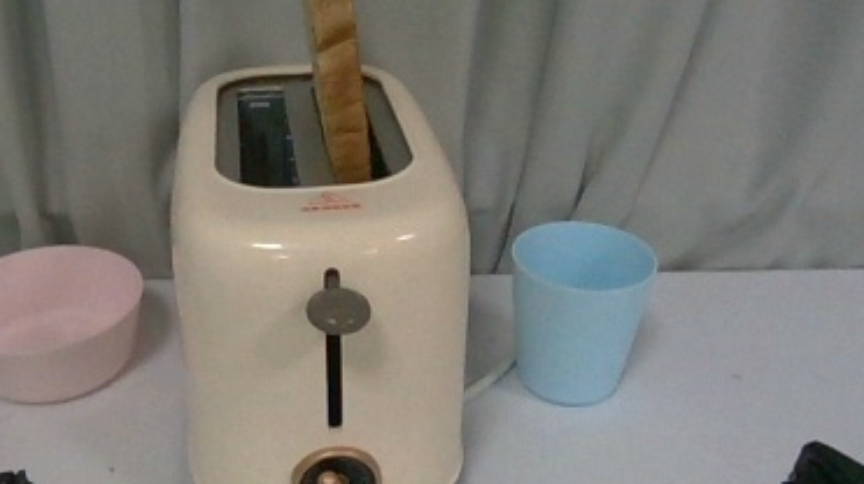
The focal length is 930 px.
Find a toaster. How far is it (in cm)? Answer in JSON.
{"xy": [322, 292], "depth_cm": 35.7}
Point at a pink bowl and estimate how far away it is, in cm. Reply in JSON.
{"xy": [43, 322], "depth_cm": 58.9}
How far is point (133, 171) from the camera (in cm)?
57.2
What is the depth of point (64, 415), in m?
0.518
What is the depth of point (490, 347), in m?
0.568
